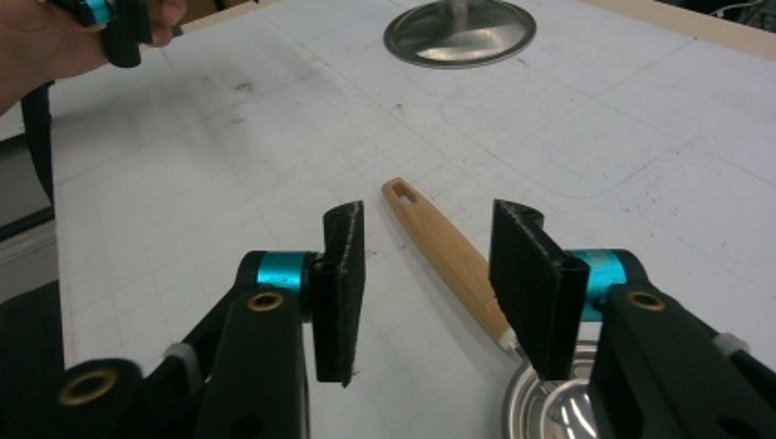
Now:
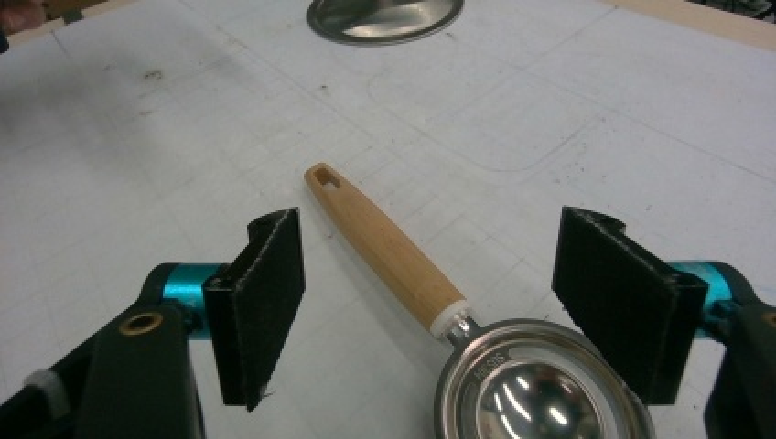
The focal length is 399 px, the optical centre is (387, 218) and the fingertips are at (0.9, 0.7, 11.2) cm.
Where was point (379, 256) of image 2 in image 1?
[453, 269]
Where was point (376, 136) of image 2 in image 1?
[448, 155]
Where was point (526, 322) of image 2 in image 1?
[590, 344]
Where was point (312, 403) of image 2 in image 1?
[384, 397]
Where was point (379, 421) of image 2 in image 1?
[447, 421]
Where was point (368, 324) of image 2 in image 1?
[438, 331]
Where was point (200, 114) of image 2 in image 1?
[285, 124]
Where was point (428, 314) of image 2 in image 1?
[498, 326]
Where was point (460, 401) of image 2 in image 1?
[526, 410]
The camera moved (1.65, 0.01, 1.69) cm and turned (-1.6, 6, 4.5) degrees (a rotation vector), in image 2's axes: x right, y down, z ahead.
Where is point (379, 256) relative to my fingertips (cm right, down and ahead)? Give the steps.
Same point in image 1: (453, 269)
Lens distortion: small
With the camera's turn undone = (453, 269) rotated by (1.6, -6, -4.5) degrees = (414, 254)
Disparity in x = 414 - 379 = 35 px
Pixels from centre = 414 - 387 = 27 px
Depth = (focal length × move right - pixels from centre × move ahead) / disparity = (399 × 1.65 - 27 × 1.69) / 35 = (658.35 - 45.63) / 35 = 612.72 / 35 = 17.5 cm
Right of the camera = (x - centre x) × depth / focal length = (379 - 387) × 17.5 / 399 = -0.4 cm
Down from the camera = (y - centre y) × depth / focal length = (256 - 218) × 17.5 / 399 = 1.7 cm
From the fingertips = (right, down, depth) - fingertips = (-0.4, 1.7, 17.5) - (0.9, 0.7, 11.2) = (-1.3, 1.0, 6.3) cm
Between the fingers? no
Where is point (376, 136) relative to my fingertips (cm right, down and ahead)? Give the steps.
Same point in image 1: (448, 155)
Lens distortion: small
With the camera's turn undone = (448, 155) rotated by (1.6, -6, -4.5) degrees = (400, 141)
Disparity in x = 400 - 376 = 24 px
Pixels from centre = 400 - 387 = 13 px
Depth = (focal length × move right - pixels from centre × move ahead) / disparity = (399 × 1.65 - 13 × 1.69) / 24 = (658.35 - 21.97) / 24 = 636.38 / 24 = 26.5 cm
Right of the camera = (x - centre x) × depth / focal length = (376 - 387) × 26.5 / 399 = -0.7 cm
Down from the camera = (y - centre y) × depth / focal length = (136 - 218) × 26.5 / 399 = -5.4 cm
From the fingertips = (right, down, depth) - fingertips = (-0.7, -5.4, 26.5) - (0.9, 0.7, 11.2) = (-1.6, -6.1, 15.3) cm
Between the fingers? no
